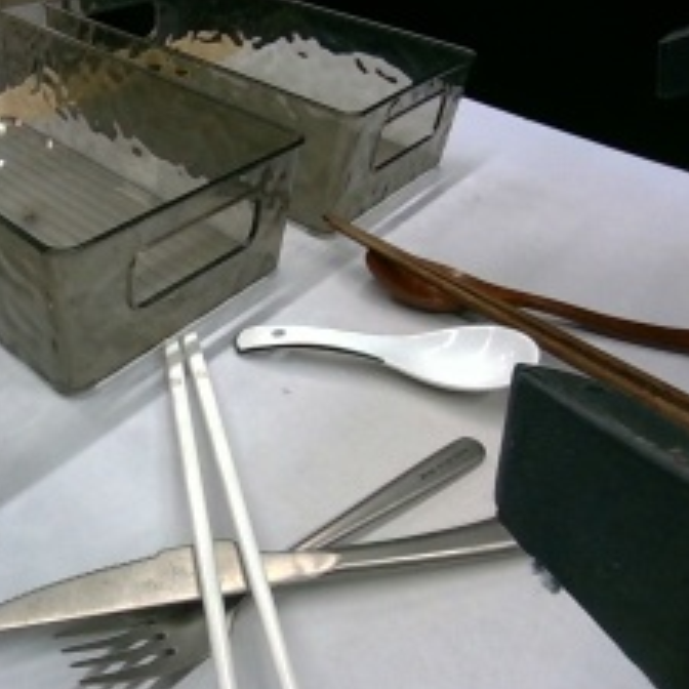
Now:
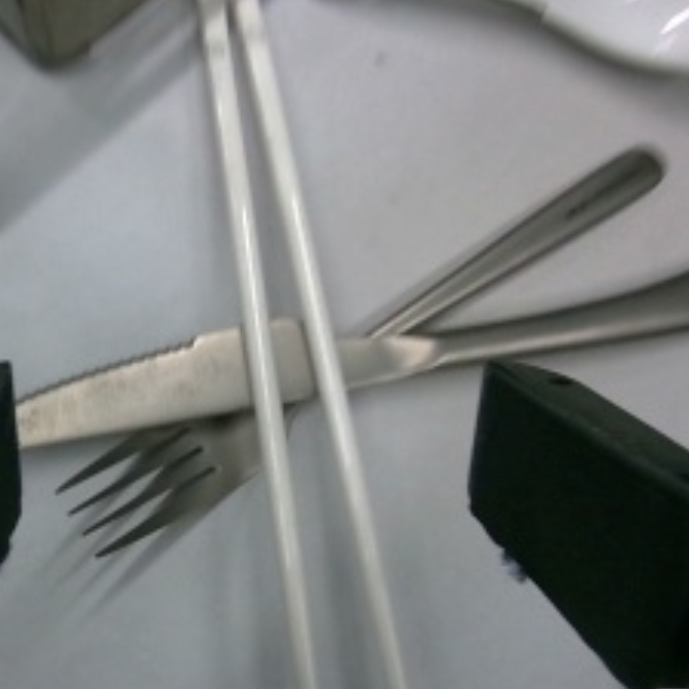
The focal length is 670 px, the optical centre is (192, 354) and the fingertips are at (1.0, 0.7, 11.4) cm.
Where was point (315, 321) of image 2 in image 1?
[245, 542]
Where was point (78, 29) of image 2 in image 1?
[89, 372]
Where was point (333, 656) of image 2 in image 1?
out of view
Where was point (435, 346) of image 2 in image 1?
[339, 557]
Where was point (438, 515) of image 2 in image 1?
out of view
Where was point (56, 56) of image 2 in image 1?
[73, 388]
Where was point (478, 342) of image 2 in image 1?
[370, 556]
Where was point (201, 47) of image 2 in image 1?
[167, 382]
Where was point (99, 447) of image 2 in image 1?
[87, 632]
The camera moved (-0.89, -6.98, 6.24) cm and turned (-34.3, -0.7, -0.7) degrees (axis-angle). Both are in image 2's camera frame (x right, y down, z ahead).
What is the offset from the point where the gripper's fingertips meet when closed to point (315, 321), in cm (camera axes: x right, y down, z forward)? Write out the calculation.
In image 1: (245, 542)
Lens distortion: small
Corrected for the turn = (245, 542) rotated by (34.3, 0.7, 0.7) degrees = (255, 129)
Shift in y = 129 - 321 = -192 px
Pixels from centre = 129 - 354 = -225 px
Depth = (focal length · move down - pixels from centre · move ahead) / shift = (670 · (-6.98) - (-225) · 6.24) / (-192) = (-4676.6 - (-1404)) / (-192) = -3272.6 / (-192) = 17.0 cm
Right of the camera = (x - centre x) · depth / focal length = (315 - 192) · 17.0 / 670 = 3.1 cm
Down from the camera = (y - centre y) · depth / focal length = (321 - 354) · 17.0 / 670 = -0.8 cm
From the fingertips = (right, down, depth) - fingertips = (3.1, -0.8, 17.0) - (1.0, 0.7, 11.4) = (2.1, -1.5, 5.6) cm
Between the fingers? no
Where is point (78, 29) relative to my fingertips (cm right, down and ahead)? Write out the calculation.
In image 1: (89, 372)
Lens distortion: small
Corrected for the turn = (89, 372) rotated by (34.3, 0.7, 0.7) degrees = (82, -78)
Shift in y = -78 - 29 = -107 px
Pixels from centre = -78 - 354 = -432 px
Depth = (focal length · move down - pixels from centre · move ahead) / shift = (670 · (-6.98) - (-432) · 6.24) / (-107) = (-4676.6 - (-2695.68)) / (-107) = -1980.92 / (-107) = 18.5 cm
Right of the camera = (x - centre x) · depth / focal length = (78 - 192) · 18.5 / 670 = -3.1 cm
Down from the camera = (y - centre y) · depth / focal length = (29 - 354) · 18.5 / 670 = -9.0 cm
From the fingertips = (right, down, depth) - fingertips = (-3.1, -9.0, 18.5) - (1.0, 0.7, 11.4) = (-4.1, -9.7, 7.1) cm
Between the fingers? no
